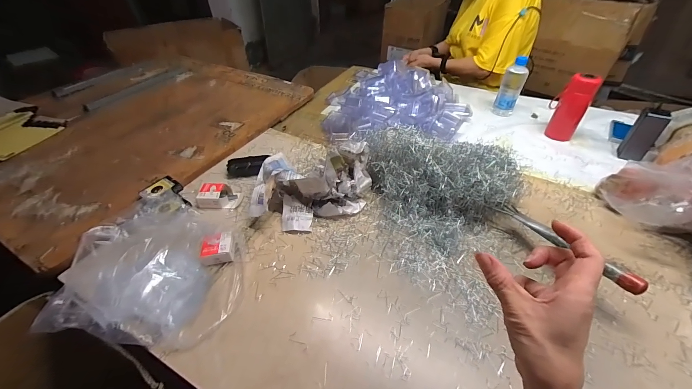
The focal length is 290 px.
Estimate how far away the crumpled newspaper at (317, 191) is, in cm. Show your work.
Edges: (250, 201), (370, 177)
Actual size ~ 26.7 cm
Size in pixels = sqrt((370 - 250)**2 + (201 - 177)**2) = 122 px
Distance from the camera = focal length * actual size / size in pixels = 290 * 26.7 / 122 = 63.5 cm
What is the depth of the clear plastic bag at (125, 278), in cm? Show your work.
Edges: (51, 295), (241, 294)
Actual size ~ 33.6 cm
Size in pixels = sqrt((241 - 51)**2 + (295 - 294)**2) = 190 px
Distance from the camera = focal length * actual size / size in pixels = 290 * 33.6 / 190 = 51.3 cm
